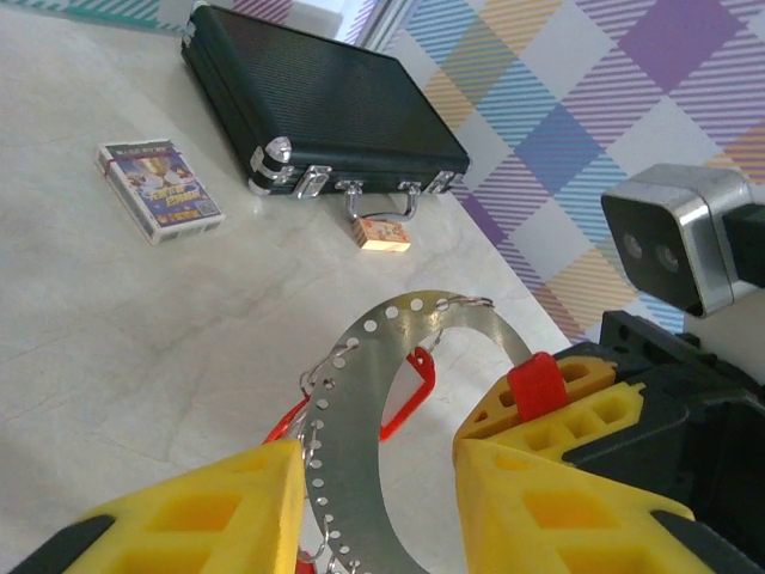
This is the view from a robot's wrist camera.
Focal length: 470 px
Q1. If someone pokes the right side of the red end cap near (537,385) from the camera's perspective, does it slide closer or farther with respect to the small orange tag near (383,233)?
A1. closer

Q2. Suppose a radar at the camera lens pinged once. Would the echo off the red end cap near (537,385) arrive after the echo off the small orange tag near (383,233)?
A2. no

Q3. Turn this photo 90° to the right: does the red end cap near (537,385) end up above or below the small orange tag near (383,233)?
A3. below

